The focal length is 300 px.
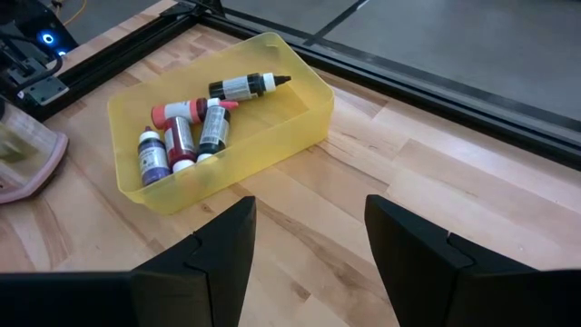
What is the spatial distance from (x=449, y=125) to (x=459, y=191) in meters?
0.10

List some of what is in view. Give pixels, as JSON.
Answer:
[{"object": "bin", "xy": [300, 109]}]

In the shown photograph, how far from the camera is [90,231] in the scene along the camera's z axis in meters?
0.35

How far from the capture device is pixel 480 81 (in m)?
1.76

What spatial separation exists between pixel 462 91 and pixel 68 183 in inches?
76.15

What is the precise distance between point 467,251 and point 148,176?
0.34m

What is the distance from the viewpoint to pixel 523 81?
1.71 m

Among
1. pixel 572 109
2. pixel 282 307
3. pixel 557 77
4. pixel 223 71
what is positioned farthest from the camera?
pixel 557 77

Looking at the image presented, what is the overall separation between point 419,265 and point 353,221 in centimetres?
24.7

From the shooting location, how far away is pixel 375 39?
2.17 metres

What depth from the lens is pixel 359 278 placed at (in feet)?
0.91

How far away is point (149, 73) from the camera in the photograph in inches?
21.77

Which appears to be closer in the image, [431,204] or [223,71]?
[431,204]

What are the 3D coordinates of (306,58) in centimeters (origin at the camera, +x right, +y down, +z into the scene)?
(3.0, -17.2, 49.1)

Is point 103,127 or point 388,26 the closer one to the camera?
point 103,127

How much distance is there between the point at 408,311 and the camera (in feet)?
0.26

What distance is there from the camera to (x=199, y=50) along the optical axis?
1.891ft

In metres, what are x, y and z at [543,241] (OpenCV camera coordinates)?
(0.239, 0.074, 0.273)
